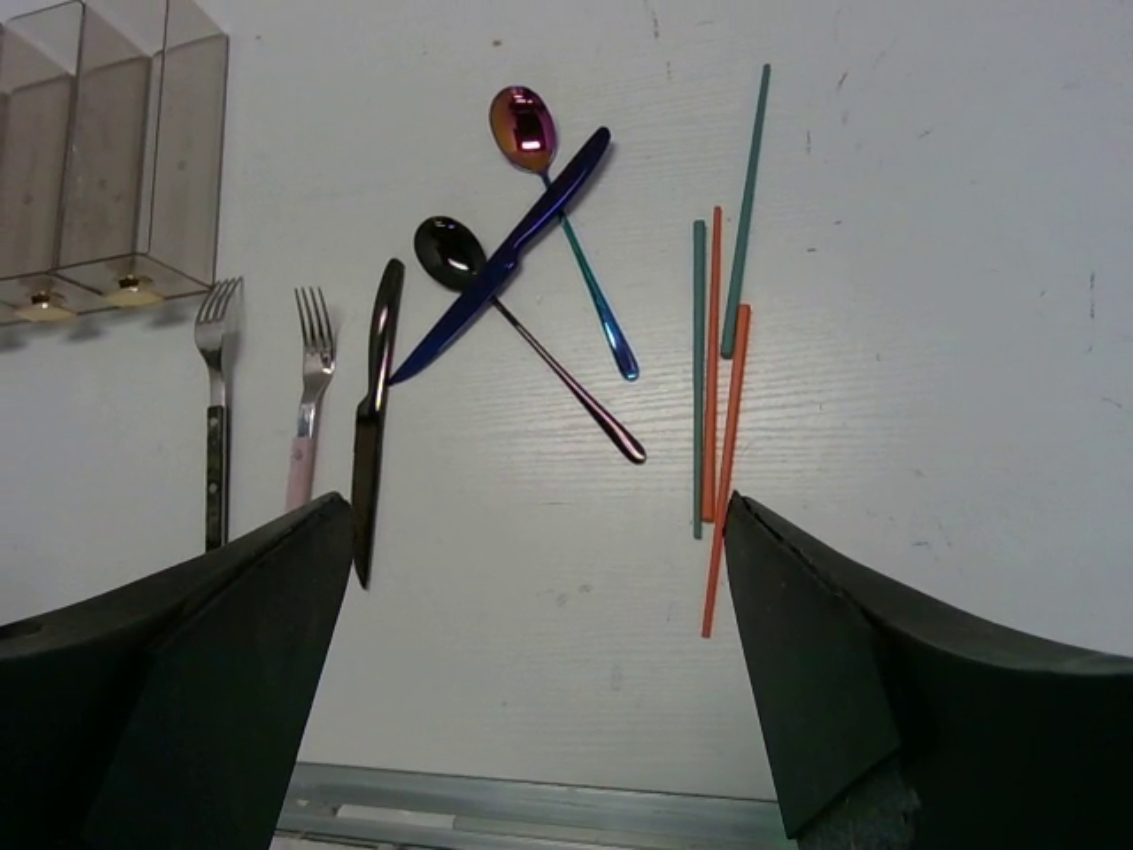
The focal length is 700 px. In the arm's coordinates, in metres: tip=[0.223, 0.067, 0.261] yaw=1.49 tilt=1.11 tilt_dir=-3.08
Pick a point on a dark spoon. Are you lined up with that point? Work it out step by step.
Dark spoon: at (450, 255)
Spot straight below the gripper: (679, 555)
Gap right in the image ≈ -0.138 m
Gap up in the image ≈ 0.187 m
Image right, in the arm's axes = (cos(yaw), sin(yaw)) = (cos(1.49), sin(1.49)) = (0.081, 0.997)
Image up, in the arm's axes = (-sin(yaw), cos(yaw)) = (-0.997, 0.081)
Move = gap right × image right + gap up × image up = -0.138 × (0.081, 0.997) + 0.187 × (-0.997, 0.081) = (-0.198, -0.122) m
Target = tip + move = (0.223, 0.067) + (-0.198, -0.122) = (0.025, -0.055) m
Distance to move = √((-0.198)² + (-0.122)²) = 0.233 m
Lined up (within 0.02 m)? 0.233 ≥ 0.02, so no
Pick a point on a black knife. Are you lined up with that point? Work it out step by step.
Black knife: at (383, 323)
Spot straight below the gripper: (679, 555)
Gap right in the image ≈ -0.191 m
Gap up in the image ≈ 0.151 m
Image right, in the arm's axes = (cos(yaw), sin(yaw)) = (cos(1.49), sin(1.49)) = (0.081, 0.997)
Image up, in the arm's axes = (-sin(yaw), cos(yaw)) = (-0.997, 0.081)
Move = gap right × image right + gap up × image up = -0.191 × (0.081, 0.997) + 0.151 × (-0.997, 0.081) = (-0.166, -0.178) m
Target = tip + move = (0.223, 0.067) + (-0.166, -0.178) = (0.057, -0.111) m
Distance to move = √((-0.166)² + (-0.178)²) = 0.243 m
Lined up (within 0.02 m)? 0.243 ≥ 0.02, so no
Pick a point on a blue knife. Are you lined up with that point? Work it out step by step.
Blue knife: at (501, 264)
Spot straight below the gripper: (679, 555)
Gap right in the image ≈ -0.106 m
Gap up in the image ≈ 0.181 m
Image right, in the arm's axes = (cos(yaw), sin(yaw)) = (cos(1.49), sin(1.49)) = (0.081, 0.997)
Image up, in the arm's axes = (-sin(yaw), cos(yaw)) = (-0.997, 0.081)
Move = gap right × image right + gap up × image up = -0.106 × (0.081, 0.997) + 0.181 × (-0.997, 0.081) = (-0.189, -0.091) m
Target = tip + move = (0.223, 0.067) + (-0.189, -0.091) = (0.034, -0.024) m
Distance to move = √((-0.189)² + (-0.091)²) = 0.210 m
Lined up (within 0.02 m)? 0.210 ≥ 0.02, so no
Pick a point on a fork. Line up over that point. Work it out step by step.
Fork: at (209, 328)
Spot straight below the gripper: (679, 555)
Gap right in the image ≈ -0.320 m
Gap up in the image ≈ 0.155 m
Image right, in the arm's axes = (cos(yaw), sin(yaw)) = (cos(1.49), sin(1.49)) = (0.081, 0.997)
Image up, in the arm's axes = (-sin(yaw), cos(yaw)) = (-0.997, 0.081)
Move = gap right × image right + gap up × image up = -0.320 × (0.081, 0.997) + 0.155 × (-0.997, 0.081) = (-0.180, -0.306) m
Target = tip + move = (0.223, 0.067) + (-0.180, -0.306) = (0.043, -0.239) m
Distance to move = √((-0.180)² + (-0.306)²) = 0.355 m
Already lined up (within 0.02 m)? 0.355 ≥ 0.02, so no
